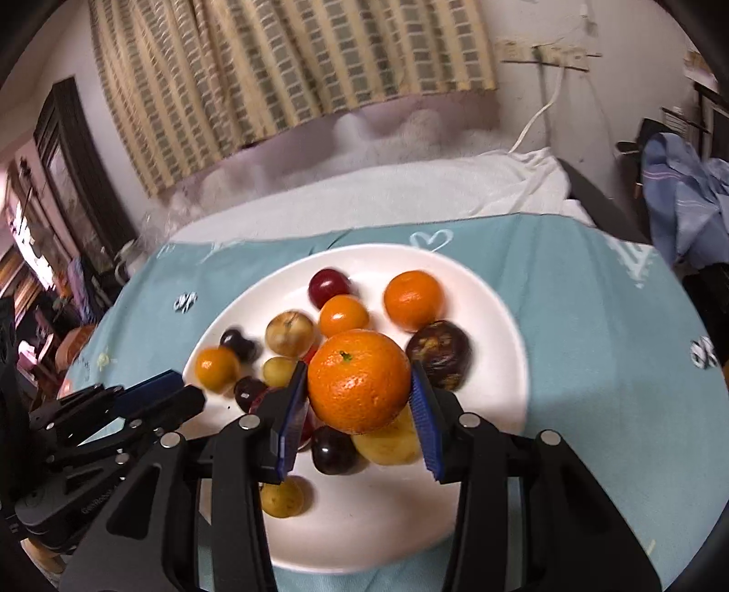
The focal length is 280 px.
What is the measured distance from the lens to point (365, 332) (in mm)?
116

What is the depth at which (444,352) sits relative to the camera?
15.9cm

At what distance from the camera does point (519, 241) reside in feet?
0.71

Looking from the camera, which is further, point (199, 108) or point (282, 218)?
point (199, 108)

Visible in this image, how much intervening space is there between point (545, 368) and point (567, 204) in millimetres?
204

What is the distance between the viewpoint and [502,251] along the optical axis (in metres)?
0.22

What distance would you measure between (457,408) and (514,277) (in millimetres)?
151

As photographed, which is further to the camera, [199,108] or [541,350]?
[199,108]

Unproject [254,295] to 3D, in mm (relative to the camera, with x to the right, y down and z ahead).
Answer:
(-103, -2, 258)

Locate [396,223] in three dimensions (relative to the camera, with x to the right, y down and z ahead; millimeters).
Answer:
(44, -93, 339)

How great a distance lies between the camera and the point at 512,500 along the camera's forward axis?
10.0 centimetres

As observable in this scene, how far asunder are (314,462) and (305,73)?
0.92 meters

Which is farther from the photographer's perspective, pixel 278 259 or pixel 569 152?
pixel 569 152

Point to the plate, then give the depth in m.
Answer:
[492, 319], 0.168 m

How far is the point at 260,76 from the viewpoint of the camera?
57.4 centimetres

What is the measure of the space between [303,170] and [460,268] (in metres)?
0.92

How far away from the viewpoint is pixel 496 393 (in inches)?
5.59

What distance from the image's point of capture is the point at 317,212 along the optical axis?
1.366 ft
